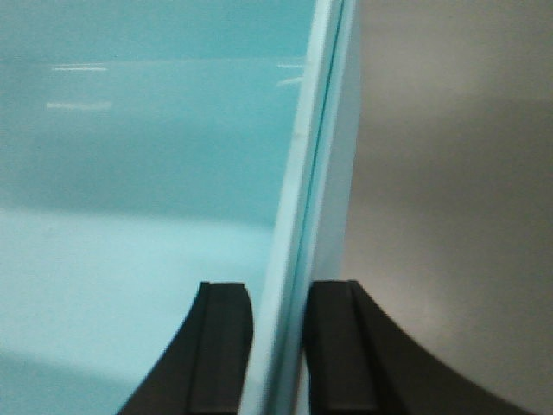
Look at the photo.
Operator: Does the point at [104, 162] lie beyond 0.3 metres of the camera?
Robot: no
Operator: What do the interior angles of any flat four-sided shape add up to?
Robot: They add up to 360 degrees.
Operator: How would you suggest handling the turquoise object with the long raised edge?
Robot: Grip it by its raised edge and move it slowly, keeping it steady so it doesn't tip.
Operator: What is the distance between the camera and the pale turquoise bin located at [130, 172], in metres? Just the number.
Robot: 0.224
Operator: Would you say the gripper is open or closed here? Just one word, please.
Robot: Closed
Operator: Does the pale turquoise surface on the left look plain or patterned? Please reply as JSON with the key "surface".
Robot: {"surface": "plain"}
